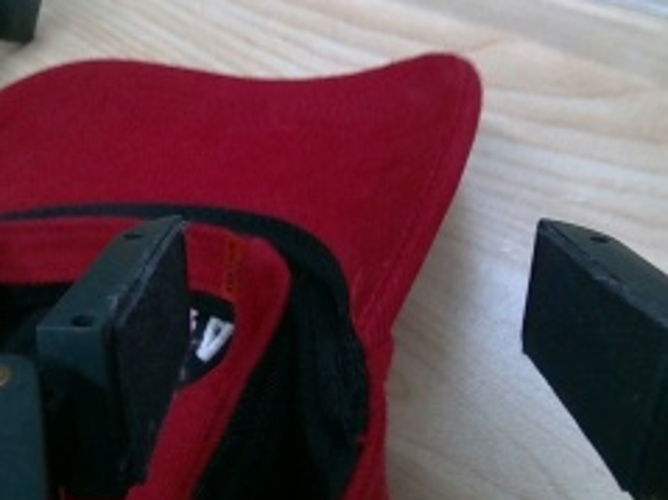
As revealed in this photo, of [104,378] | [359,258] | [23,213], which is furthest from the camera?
[23,213]

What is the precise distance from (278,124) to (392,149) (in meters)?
0.046

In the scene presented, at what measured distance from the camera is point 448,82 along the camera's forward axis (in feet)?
0.657

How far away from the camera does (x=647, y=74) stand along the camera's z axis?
8.13 inches

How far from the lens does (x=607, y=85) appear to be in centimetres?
20.6

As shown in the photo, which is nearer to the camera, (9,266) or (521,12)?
(9,266)

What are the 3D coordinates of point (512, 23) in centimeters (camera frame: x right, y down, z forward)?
(6.8, -8.6, 23.0)

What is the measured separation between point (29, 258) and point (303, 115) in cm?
10.5

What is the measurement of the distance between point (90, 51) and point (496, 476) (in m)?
0.242

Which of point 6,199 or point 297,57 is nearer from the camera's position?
point 6,199

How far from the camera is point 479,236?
184 mm

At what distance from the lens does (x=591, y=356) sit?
0.085m

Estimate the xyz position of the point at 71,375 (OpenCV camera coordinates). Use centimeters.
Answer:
(-3.0, 1.4, 6.7)

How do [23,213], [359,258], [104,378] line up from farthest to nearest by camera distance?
[23,213] > [359,258] > [104,378]

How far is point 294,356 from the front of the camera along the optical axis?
0.158 m

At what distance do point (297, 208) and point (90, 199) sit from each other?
77mm

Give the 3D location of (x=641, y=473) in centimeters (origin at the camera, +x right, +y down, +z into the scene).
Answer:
(3.7, 2.7, 7.5)

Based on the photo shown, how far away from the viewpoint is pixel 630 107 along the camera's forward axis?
20.0 cm

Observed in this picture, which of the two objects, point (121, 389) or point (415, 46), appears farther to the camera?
point (415, 46)

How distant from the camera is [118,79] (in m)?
0.243

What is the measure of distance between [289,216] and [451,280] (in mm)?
55

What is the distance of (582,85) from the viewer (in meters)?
0.208

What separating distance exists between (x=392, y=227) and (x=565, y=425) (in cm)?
6.9
